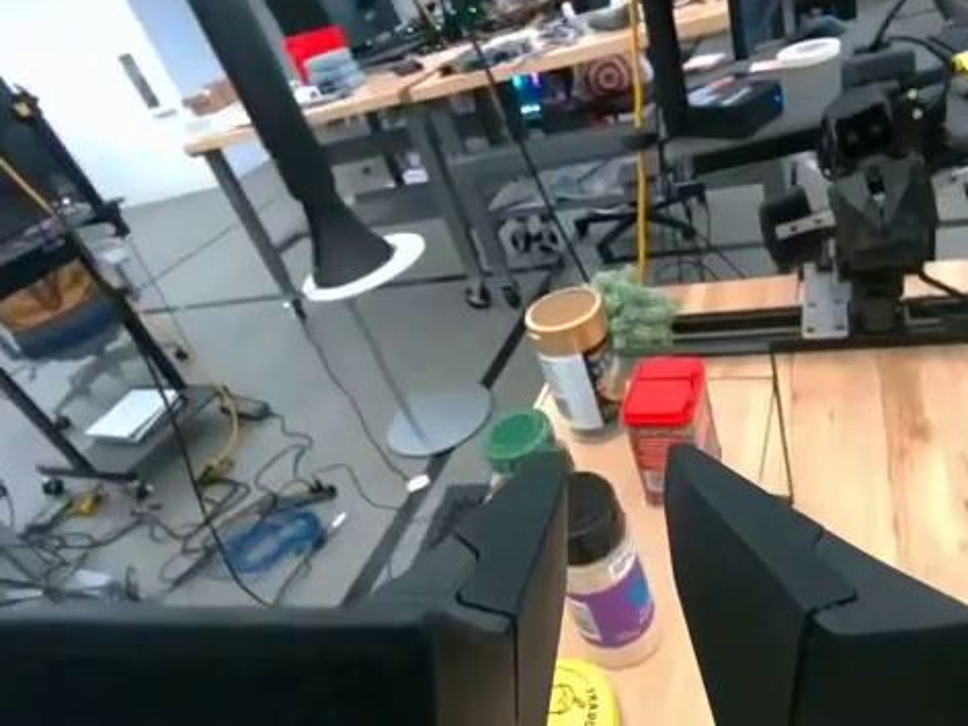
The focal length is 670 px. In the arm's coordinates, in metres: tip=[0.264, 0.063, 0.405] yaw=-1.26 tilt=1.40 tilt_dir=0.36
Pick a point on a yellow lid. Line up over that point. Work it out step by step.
Yellow lid: pixel (583, 696)
Where the gripper would land: below the picture
Error right in the picture ~ -0.045 m
Error up in the picture ~ 0.065 m
Picture right, in the arm's axes = (cos(yaw), sin(yaw)) = (cos(-1.26), sin(-1.26)) = (0.306, -0.952)
Picture up, in the arm's axes = (-sin(yaw), cos(yaw)) = (0.952, 0.306)
Move = error right * picture right + error up * picture up = -0.045 * (0.306, -0.952) + 0.065 * (0.952, 0.306) = (0.048, 0.063) m
Goal = tip + move = (0.264, 0.063) + (0.048, 0.063) = (0.312, 0.126) m
Length of the move = sqrt(0.048**2 + 0.063**2) = 0.079 m
Already lined up (within 0.02 m)? 0.079 >= 0.02, so no
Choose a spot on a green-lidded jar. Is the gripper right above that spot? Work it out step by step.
Green-lidded jar: pixel (519, 437)
Where the gripper would land: below the picture
Error right in the picture ~ -0.079 m
Error up in the picture ~ 0.228 m
Picture right, in the arm's axes = (cos(yaw), sin(yaw)) = (cos(-1.26), sin(-1.26)) = (0.306, -0.952)
Picture up, in the arm's axes = (-sin(yaw), cos(yaw)) = (0.952, 0.306)
Move = error right * picture right + error up * picture up = -0.079 * (0.306, -0.952) + 0.228 * (0.952, 0.306) = (0.193, 0.145) m
Goal = tip + move = (0.264, 0.063) + (0.193, 0.145) = (0.457, 0.208) m
Length of the move = sqrt(0.193**2 + 0.145**2) = 0.241 m
Lined up (within 0.02 m)? 0.241 >= 0.02, so no
